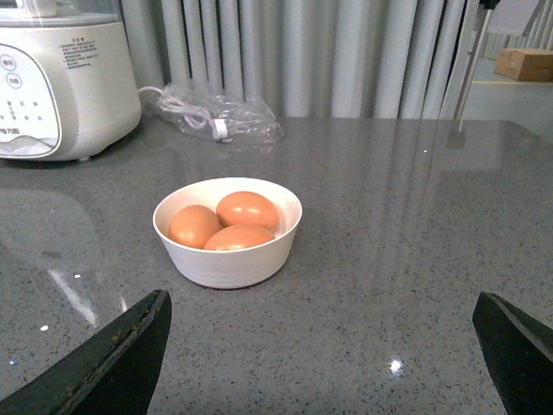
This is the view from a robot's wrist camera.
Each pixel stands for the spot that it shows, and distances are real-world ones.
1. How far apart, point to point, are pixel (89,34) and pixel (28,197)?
21.0 centimetres
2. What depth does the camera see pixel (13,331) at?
25.6 centimetres
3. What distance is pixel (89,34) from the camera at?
46.4 centimetres
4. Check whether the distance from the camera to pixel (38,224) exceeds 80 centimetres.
nope
